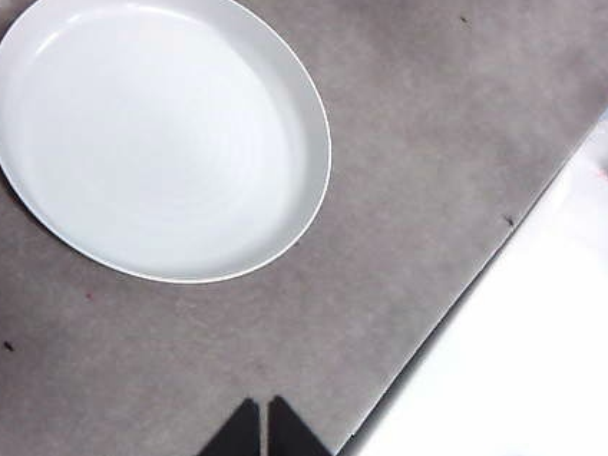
Query: How far back from the lens is the surface at (535, 15)?
A. 0.255 m B. 0.547 m C. 1.174 m
Result: B
Query: Which is at less depth: the surface at (438, 377) or the surface at (397, 99)?
A. the surface at (397, 99) B. the surface at (438, 377)
Result: B
Query: Say the depth of the surface at (188, 185).
A. 0.207 m B. 0.356 m
Result: B
Query: Say the depth of the surface at (30, 455).
A. 0.050 m B. 0.157 m C. 0.279 m D. 0.089 m
Result: C
Query: Can you tell how much farther the camera is from the surface at (76, 101) than from the surface at (36, 406)?
A. 0.222 m B. 0.116 m C. 0.060 m
Result: C
